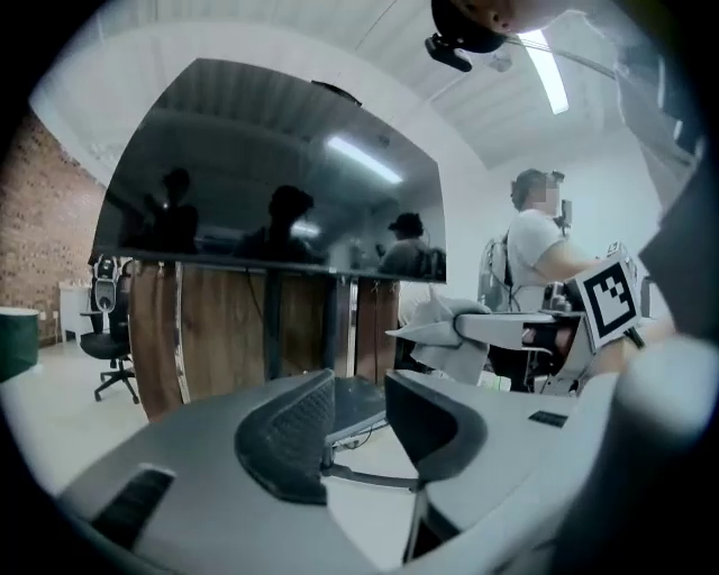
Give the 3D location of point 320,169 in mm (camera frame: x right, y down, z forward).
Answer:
(-115, -349, 446)

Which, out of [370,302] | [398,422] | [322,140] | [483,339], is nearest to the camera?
[398,422]

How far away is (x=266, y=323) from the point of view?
0.475 meters

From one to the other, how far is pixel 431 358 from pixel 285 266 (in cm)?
36.3

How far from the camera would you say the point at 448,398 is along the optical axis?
0.207 ft

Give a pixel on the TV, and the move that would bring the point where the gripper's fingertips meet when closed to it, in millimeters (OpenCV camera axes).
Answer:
(271, 180), offset (-237, -327, 262)

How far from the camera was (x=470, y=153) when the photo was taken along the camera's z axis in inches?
71.98

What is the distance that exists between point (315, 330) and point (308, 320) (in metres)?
0.054

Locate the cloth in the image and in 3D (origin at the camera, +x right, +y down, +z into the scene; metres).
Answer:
[436,326], at (0.088, 0.047, 0.178)

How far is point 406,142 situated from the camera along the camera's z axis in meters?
0.669

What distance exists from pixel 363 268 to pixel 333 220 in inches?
6.65

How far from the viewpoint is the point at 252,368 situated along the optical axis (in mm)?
575

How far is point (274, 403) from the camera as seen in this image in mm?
62

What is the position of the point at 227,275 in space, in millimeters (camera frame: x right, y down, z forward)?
(-517, -35, 568)

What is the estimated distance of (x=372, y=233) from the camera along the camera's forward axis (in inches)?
21.19

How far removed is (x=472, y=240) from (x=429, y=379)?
8.894 feet

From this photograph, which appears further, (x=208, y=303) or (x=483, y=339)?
(x=208, y=303)

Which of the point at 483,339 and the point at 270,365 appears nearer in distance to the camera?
the point at 483,339

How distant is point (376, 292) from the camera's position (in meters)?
0.858
